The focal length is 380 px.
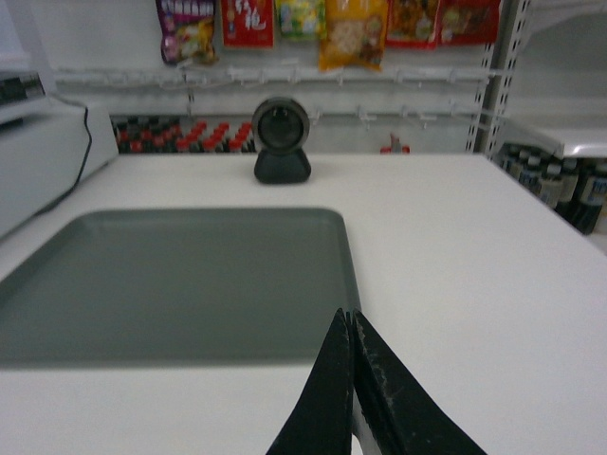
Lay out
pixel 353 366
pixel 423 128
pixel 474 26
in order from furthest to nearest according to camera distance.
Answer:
pixel 423 128
pixel 474 26
pixel 353 366

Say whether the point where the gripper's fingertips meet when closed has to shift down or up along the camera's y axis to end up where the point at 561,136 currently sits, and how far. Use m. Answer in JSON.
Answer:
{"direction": "up", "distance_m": 0.259}

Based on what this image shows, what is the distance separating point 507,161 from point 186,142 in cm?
96.8

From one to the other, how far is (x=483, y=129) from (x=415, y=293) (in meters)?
1.048

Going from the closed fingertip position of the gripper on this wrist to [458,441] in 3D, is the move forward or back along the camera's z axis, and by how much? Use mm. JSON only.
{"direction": "back", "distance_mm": 40}

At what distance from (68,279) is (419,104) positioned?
3.533ft

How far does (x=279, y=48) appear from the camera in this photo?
1.102 meters

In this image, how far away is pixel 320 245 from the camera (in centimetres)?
45.1

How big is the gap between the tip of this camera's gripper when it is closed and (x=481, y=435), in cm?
21.4

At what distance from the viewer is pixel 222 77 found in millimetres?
1132

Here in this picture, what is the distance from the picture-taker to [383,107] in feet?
3.861

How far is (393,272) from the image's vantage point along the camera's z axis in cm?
40.9

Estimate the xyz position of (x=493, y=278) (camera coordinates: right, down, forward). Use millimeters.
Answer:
(198, 49, 401)

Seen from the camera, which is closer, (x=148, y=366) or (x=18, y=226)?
(x=148, y=366)

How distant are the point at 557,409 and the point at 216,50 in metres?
1.153

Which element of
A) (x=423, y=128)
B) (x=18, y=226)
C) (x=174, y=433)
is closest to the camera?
(x=174, y=433)

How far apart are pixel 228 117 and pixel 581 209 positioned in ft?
3.565

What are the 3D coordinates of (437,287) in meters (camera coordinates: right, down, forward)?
(0.133, 0.057, 0.387)

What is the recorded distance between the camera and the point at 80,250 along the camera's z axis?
45.1 centimetres

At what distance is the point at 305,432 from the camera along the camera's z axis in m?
0.062

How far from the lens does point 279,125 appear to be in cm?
60.2

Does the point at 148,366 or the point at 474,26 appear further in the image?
the point at 474,26

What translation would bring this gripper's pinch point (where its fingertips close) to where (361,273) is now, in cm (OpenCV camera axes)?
(4.8, 2.2, 30.6)

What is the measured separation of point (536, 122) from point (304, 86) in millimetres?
674

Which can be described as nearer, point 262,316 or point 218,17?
point 262,316

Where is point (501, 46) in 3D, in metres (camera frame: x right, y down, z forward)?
(0.573, -0.551, 1.112)

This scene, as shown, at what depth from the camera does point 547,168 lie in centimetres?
105.6
